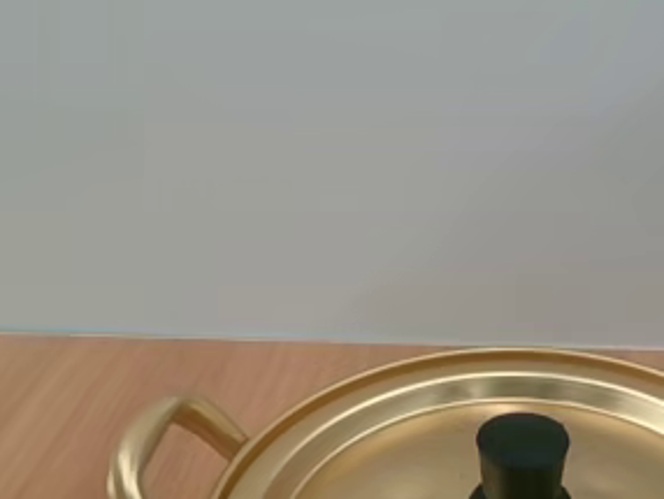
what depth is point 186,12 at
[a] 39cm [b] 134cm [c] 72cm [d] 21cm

a

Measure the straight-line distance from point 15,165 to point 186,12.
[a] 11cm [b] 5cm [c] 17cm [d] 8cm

a

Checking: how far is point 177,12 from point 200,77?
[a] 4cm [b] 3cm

b

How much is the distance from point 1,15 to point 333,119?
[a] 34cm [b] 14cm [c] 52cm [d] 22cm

b

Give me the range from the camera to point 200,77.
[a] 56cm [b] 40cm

b

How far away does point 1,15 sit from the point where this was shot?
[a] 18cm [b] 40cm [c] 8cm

b

